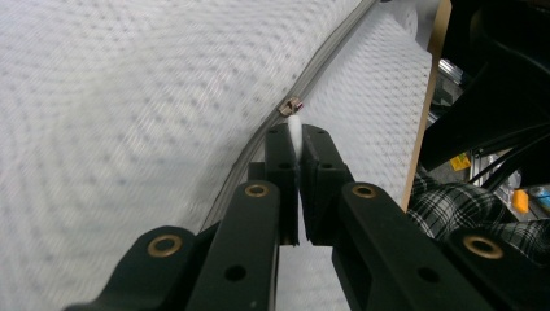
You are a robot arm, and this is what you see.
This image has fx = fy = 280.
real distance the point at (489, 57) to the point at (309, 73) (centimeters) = 24.3
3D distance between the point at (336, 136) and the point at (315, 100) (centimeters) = 2.9
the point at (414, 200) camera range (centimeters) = 28.6
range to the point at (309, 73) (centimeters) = 17.3
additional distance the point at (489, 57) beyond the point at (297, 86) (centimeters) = 12.5
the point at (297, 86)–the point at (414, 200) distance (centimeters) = 19.4
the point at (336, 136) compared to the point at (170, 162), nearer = point at (170, 162)
